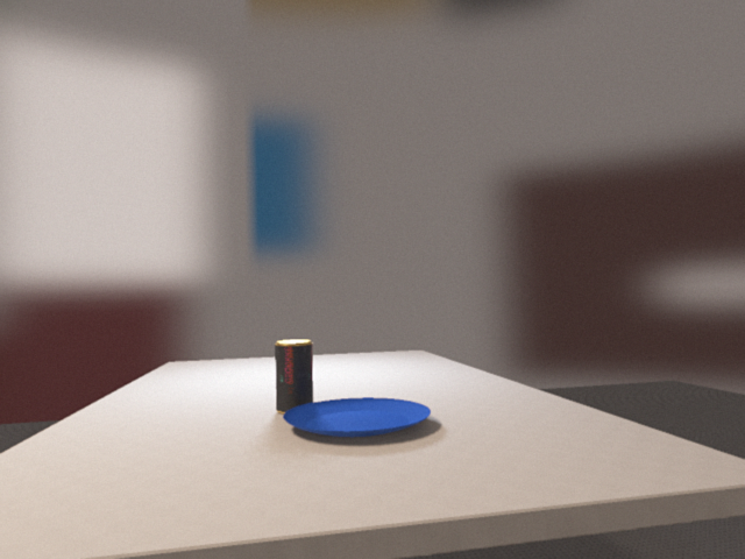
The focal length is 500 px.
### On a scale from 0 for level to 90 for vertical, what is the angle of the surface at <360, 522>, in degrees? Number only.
1

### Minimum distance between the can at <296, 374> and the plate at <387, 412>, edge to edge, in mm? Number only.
14

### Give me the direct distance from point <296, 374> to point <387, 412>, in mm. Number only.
166

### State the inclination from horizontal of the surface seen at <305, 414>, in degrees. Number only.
22

